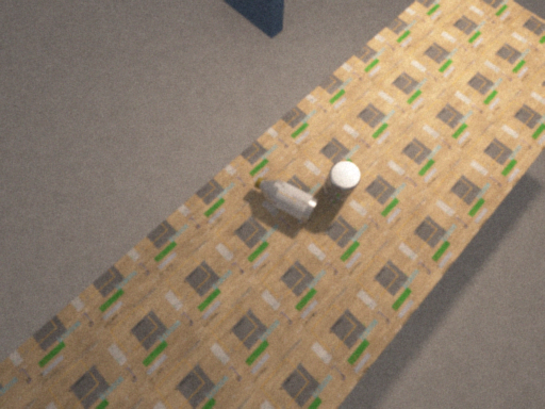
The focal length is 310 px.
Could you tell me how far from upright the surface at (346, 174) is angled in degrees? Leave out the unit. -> 90
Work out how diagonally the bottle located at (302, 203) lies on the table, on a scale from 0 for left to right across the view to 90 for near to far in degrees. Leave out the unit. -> 29
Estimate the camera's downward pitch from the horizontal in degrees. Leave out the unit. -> 72
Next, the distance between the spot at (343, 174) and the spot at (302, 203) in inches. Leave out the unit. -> 4.7
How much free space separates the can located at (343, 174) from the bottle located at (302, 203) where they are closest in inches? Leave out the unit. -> 1.2
